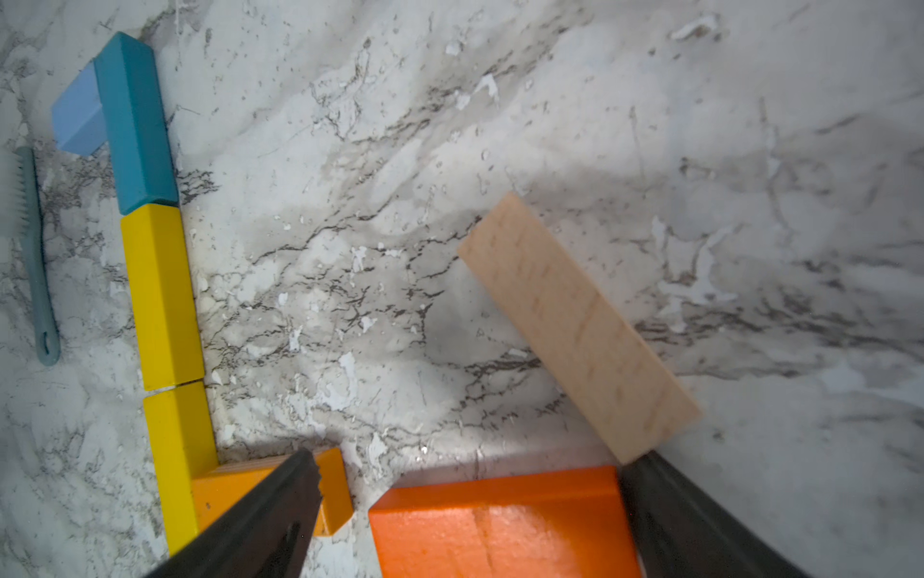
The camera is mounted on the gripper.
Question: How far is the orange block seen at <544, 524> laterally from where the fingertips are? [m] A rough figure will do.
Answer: right: 0.02m

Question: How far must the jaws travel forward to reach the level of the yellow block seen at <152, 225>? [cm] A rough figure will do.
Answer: 10cm

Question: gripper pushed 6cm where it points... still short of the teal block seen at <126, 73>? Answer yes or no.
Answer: yes

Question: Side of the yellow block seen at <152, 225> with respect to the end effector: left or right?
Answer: left

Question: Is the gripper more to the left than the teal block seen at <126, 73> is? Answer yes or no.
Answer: no

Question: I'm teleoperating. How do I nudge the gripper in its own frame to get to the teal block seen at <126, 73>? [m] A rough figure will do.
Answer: left: 0.19m, then up: 0.11m, then forward: 0.14m

